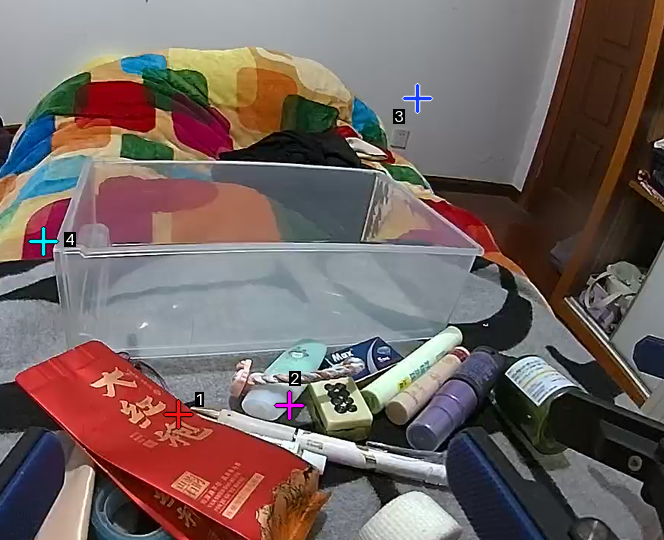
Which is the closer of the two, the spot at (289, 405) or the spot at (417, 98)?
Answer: The spot at (289, 405)
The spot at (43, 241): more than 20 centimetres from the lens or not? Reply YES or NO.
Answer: YES
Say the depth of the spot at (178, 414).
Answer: 18.5 centimetres
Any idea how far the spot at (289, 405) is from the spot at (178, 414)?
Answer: 5.7 centimetres
